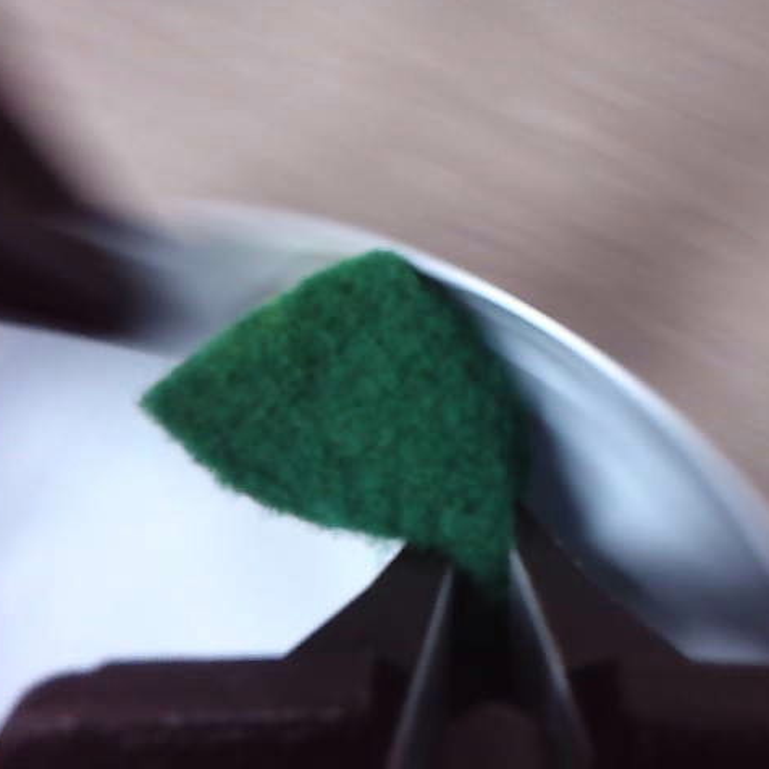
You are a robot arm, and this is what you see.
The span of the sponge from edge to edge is 56 mm.
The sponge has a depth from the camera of 118 mm.
